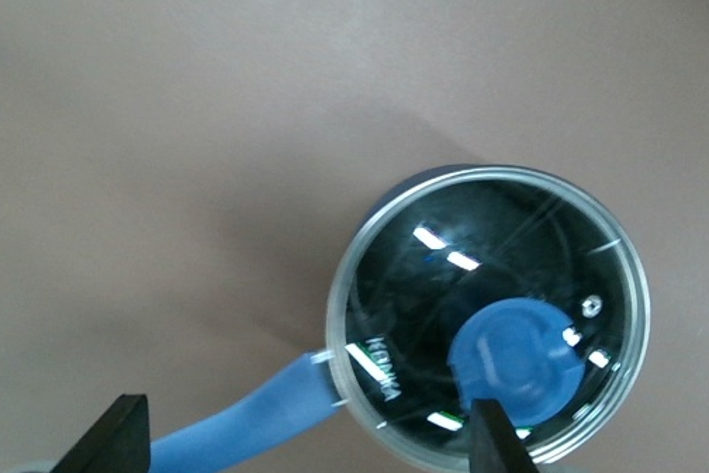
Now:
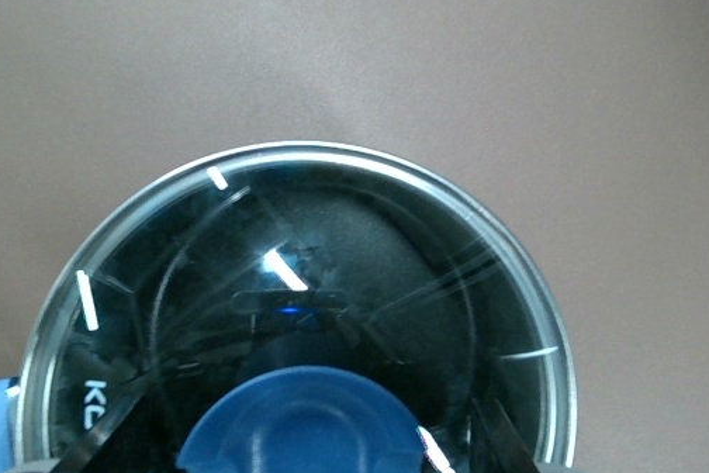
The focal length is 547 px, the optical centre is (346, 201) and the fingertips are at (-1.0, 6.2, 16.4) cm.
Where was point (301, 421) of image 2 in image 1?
[501, 327]
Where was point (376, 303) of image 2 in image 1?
[503, 246]
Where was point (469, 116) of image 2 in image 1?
[523, 96]
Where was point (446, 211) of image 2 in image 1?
[532, 185]
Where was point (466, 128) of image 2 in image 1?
[523, 106]
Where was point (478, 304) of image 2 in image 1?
[563, 222]
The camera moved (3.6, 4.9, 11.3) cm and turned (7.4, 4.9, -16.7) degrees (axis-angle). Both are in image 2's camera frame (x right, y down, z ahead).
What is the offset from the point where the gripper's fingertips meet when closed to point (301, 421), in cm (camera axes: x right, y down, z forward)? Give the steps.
In image 1: (501, 327)
Lens distortion: small
With the camera's turn undone = (501, 327) rotated by (-7.4, -4.9, 16.7) degrees = (404, 434)
Disparity in x = 404 - 301 = 103 px
Pixels from centre = 404 - 346 = 58 px
Depth = (focal length * move right - pixels from centre * move ahead) / disparity = (547 * 3.6 - 58 * 11.3) / 103 = (1969.2 - 655.4) / 103 = 1313.8 / 103 = 12.8 cm
Right of the camera = (x - centre x) * depth / focal length = (301 - 346) * 12.8 / 547 = -1.1 cm
Down from the camera = (y - centre y) * depth / focal length = (421 - 201) * 12.8 / 547 = 5.1 cm
Offset = (right, down, depth) - fingertips = (-1.1, 5.1, 12.8) - (-1.0, 6.2, 16.4) = (-0.1, -1.1, -3.6) cm
Between the fingers? maybe
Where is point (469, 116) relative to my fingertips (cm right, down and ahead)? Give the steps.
In image 1: (523, 96)
Lens distortion: small
With the camera's turn undone = (523, 96) rotated by (-7.4, -4.9, 16.7) degrees = (483, 215)
Disparity in y = 215 - 116 = 99 px
Pixels from centre = 215 - 201 = 14 px
Depth = (focal length * move down - pixels from centre * move ahead) / disparity = (547 * 4.9 - 14 * 11.3) / 99 = (2680.3 - 158.2) / 99 = 2522.1 / 99 = 25.5 cm
Right of the camera = (x - centre x) * depth / focal length = (469 - 346) * 25.5 / 547 = 5.7 cm
Down from the camera = (y - centre y) * depth / focal length = (116 - 201) * 25.5 / 547 = -4.0 cm
Offset = (right, down, depth) - fingertips = (5.7, -4.0, 25.5) - (-1.0, 6.2, 16.4) = (6.7, -10.2, 9.1) cm
Between the fingers? no
